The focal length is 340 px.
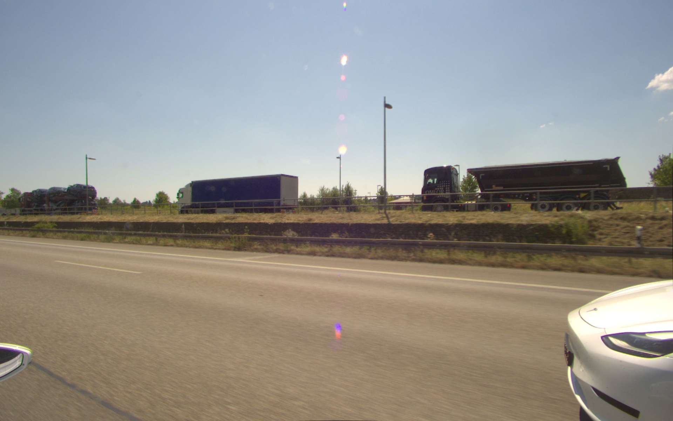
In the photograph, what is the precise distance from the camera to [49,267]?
11382 mm

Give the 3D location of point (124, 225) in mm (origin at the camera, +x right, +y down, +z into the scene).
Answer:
(-18676, 672, 30265)

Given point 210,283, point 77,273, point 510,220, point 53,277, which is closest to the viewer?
point 210,283

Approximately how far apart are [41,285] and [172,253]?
27.8ft

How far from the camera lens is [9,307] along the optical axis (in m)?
6.06

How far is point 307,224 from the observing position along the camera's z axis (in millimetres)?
19766

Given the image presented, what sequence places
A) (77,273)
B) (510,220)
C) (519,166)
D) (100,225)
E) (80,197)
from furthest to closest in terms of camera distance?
(80,197)
(100,225)
(519,166)
(510,220)
(77,273)

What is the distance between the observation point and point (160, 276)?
9557mm

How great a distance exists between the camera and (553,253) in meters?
11.0

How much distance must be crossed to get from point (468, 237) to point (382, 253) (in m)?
4.09

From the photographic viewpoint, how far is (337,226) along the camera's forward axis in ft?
61.1

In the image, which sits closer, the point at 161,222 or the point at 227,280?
the point at 227,280

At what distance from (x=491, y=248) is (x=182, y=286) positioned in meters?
9.88

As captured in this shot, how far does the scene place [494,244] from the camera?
11.9m

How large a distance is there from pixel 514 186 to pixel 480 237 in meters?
9.13

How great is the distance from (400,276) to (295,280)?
2929mm

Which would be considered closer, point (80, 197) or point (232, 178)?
point (232, 178)

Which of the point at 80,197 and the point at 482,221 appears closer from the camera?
the point at 482,221

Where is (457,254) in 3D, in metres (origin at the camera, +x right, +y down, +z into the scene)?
(4.51, 1.34, 12.88)

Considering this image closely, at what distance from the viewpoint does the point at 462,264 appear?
12.1 m

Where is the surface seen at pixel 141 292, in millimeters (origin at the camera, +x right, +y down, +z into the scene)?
(-4235, 1564, 7465)

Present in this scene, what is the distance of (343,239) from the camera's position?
60.4 feet

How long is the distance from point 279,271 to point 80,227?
34045mm
